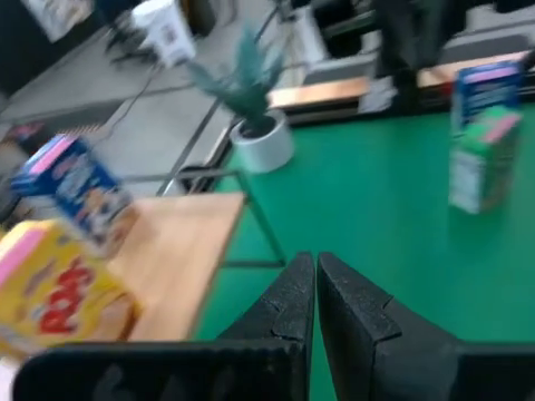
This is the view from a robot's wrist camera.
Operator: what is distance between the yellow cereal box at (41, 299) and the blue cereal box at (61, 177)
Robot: 0.143m or so.
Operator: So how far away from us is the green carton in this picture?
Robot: It's 0.401m away.
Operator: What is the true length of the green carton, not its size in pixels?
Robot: It comes to about 0.133m.
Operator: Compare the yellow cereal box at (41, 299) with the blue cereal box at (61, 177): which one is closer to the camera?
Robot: I'd say the yellow cereal box.
